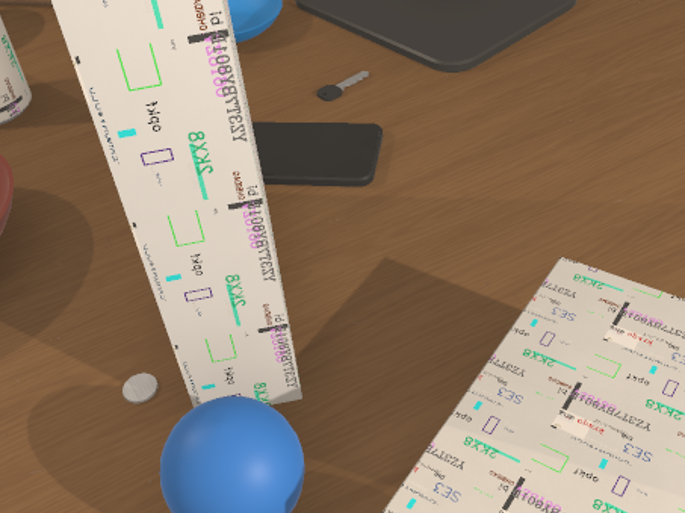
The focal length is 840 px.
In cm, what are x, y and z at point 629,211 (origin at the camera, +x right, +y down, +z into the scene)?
(18.3, -2.9, 54.0)

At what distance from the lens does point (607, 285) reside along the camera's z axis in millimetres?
407

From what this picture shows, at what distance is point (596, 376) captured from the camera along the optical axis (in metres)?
0.369

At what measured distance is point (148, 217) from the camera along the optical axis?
0.354 meters

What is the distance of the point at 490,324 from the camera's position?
1.578ft

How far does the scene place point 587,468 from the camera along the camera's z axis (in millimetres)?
336

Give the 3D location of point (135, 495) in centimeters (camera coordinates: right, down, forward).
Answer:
(-10.5, 12.1, 41.9)

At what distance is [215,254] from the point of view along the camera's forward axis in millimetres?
374

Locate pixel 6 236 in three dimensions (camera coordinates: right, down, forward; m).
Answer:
(-0.237, -0.014, 0.581)

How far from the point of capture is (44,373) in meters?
0.484

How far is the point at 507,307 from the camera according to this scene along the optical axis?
489 mm

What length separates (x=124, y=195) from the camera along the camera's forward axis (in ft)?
1.130
